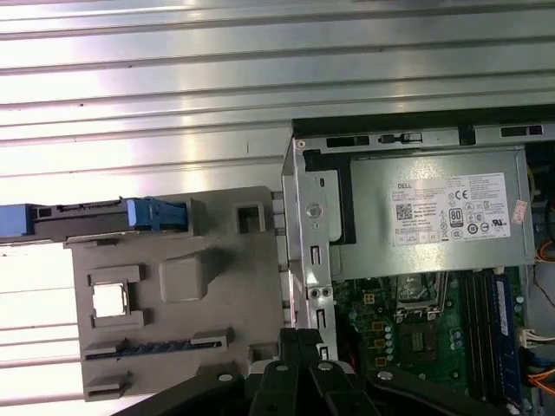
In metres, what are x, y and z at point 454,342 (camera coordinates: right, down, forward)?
(0.188, 0.137, 0.357)

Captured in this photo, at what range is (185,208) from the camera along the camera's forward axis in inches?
13.13

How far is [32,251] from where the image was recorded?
37.2 centimetres

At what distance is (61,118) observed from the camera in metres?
0.379

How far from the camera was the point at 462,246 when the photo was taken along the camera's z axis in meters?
0.222

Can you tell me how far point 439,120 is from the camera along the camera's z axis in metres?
0.212

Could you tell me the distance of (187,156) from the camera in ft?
1.245

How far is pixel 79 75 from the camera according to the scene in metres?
0.381

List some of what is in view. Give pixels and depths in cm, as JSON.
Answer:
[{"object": "disk", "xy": [87, 217], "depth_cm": 22.1}]

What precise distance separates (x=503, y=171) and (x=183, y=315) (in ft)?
1.035

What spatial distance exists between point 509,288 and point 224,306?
0.940 feet

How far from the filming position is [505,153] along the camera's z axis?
0.224 m

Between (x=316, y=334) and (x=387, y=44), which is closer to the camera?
(x=316, y=334)

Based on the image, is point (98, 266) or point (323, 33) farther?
point (323, 33)

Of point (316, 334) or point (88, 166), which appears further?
point (88, 166)

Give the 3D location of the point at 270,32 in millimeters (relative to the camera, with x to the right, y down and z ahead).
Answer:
(-6, -203, 387)

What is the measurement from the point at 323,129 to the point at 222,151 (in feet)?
0.631

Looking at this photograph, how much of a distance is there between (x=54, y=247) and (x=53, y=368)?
0.429 ft
